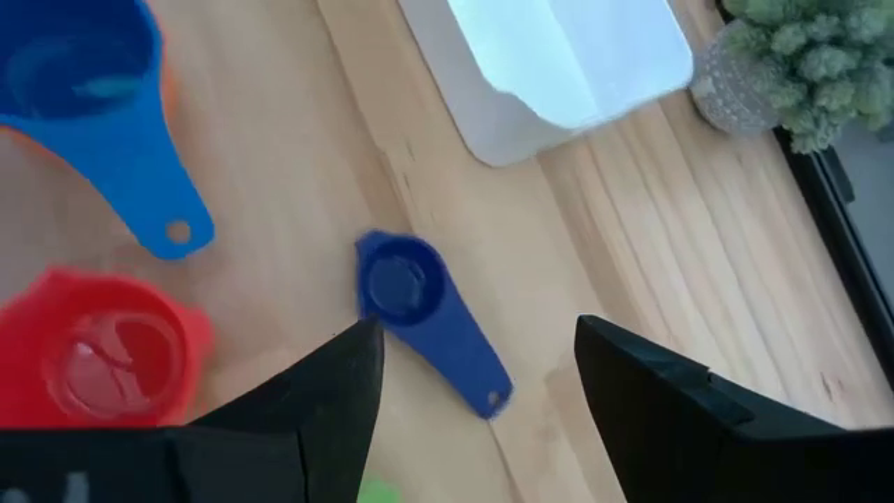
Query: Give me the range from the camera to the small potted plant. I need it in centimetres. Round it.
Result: 31
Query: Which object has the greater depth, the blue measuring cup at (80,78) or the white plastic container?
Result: white plastic container
